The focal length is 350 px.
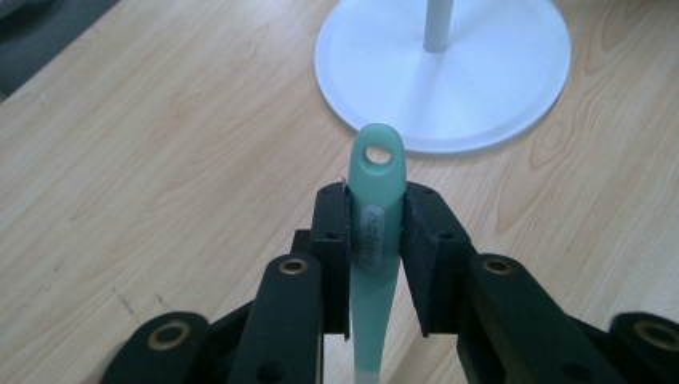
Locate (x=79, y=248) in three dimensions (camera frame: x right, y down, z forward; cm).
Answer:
(-20.5, 4.6, 27.2)

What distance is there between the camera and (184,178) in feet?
0.93

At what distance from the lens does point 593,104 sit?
0.26m

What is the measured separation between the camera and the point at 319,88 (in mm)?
301

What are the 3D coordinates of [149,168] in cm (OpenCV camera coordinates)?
(-16.0, -1.9, 29.3)

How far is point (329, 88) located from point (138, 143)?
176mm

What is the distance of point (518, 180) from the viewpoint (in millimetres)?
241

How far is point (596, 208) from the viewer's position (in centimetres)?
22.6

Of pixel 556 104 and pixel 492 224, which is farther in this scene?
pixel 556 104

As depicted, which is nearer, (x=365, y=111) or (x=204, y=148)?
(x=365, y=111)

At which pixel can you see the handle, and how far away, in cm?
[377,216], 10.2 cm

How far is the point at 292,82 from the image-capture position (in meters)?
0.31

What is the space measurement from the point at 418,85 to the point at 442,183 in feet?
0.28

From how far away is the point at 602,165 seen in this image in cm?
23.7

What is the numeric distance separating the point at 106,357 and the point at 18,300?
0.10 metres

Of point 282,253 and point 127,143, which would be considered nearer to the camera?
point 282,253

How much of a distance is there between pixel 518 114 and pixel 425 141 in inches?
2.85

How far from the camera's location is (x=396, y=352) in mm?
210
